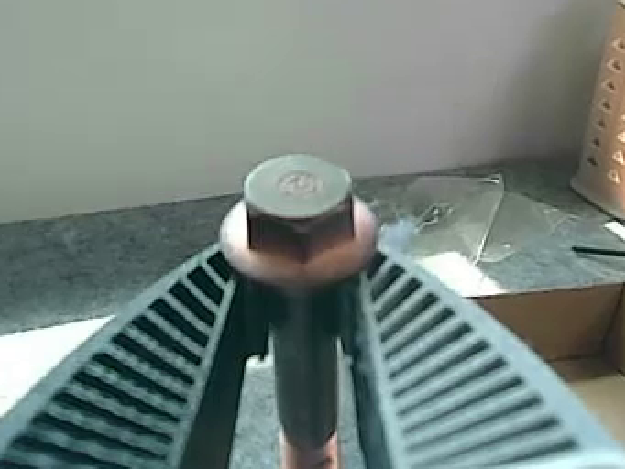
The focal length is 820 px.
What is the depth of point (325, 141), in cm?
61.6
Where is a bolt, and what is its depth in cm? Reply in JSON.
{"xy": [299, 209], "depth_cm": 12.2}
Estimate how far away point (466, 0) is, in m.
0.625
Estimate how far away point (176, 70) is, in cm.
53.6
